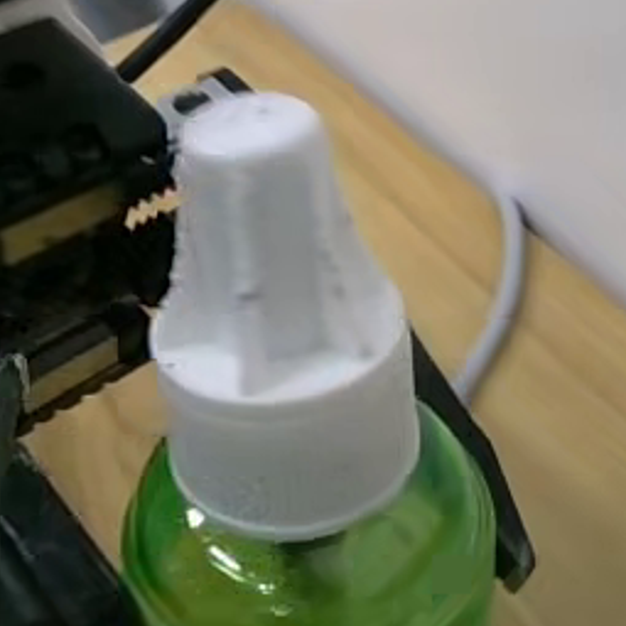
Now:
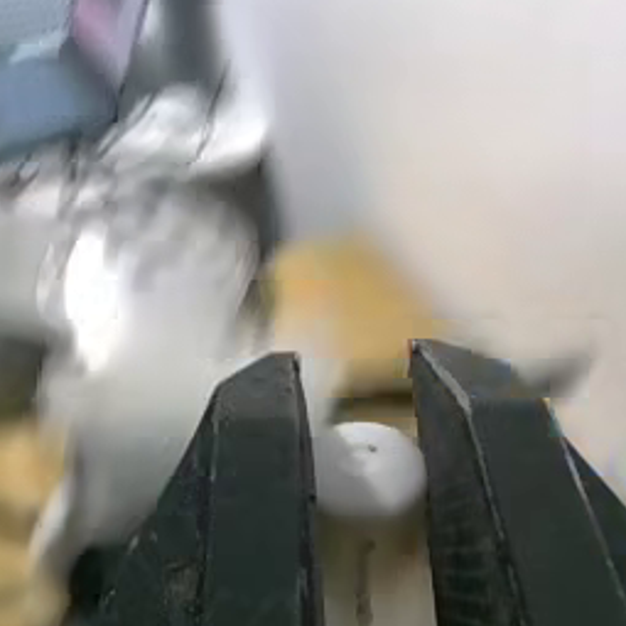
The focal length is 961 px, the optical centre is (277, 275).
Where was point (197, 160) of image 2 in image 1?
out of view
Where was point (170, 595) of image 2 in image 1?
on the gripper
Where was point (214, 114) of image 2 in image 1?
out of view
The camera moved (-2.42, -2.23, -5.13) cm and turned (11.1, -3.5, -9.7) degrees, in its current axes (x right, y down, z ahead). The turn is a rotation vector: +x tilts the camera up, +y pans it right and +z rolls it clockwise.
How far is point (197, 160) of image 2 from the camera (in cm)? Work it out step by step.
Same point in image 1: out of view, so can't triangulate
Depth ≈ 90.3 cm
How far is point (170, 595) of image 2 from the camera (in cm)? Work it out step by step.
Same point in image 1: it moves with the camera, so can't triangulate
Depth ≈ 6.5 cm
